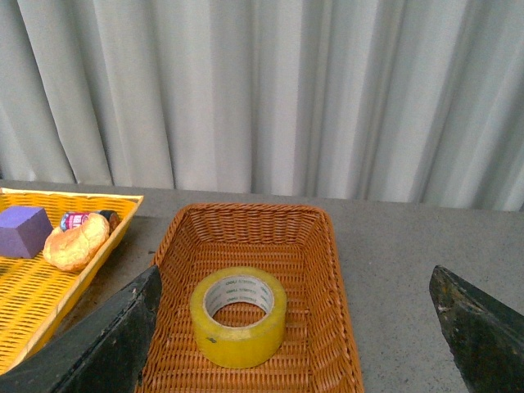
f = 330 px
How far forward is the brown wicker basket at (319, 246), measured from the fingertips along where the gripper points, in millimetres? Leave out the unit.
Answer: 304
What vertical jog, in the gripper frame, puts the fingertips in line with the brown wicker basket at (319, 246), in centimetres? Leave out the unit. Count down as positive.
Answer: 22.8
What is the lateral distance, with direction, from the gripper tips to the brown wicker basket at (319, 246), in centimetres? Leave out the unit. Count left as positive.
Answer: -7.5
